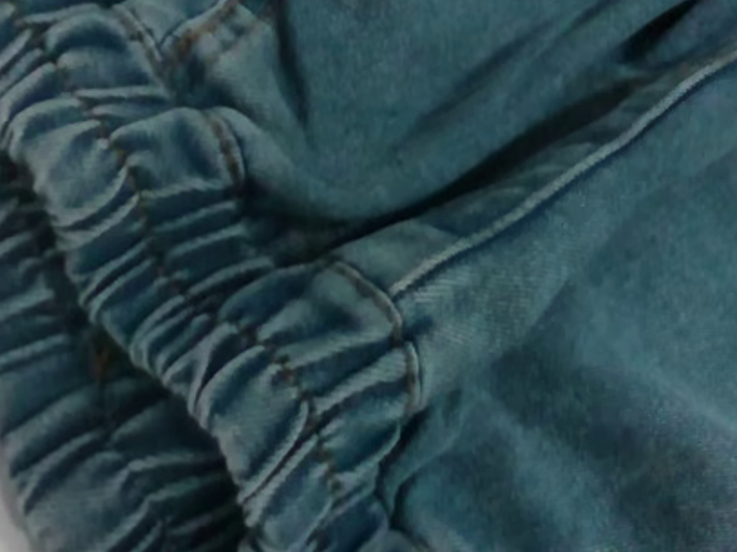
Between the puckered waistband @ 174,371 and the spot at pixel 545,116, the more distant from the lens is the spot at pixel 545,116.
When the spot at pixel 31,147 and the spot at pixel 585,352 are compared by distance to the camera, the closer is the spot at pixel 31,147.
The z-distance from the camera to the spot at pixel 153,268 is 7.6 inches.
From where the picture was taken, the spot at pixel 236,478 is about 7.2 inches away.
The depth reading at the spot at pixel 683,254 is 11.7 inches.
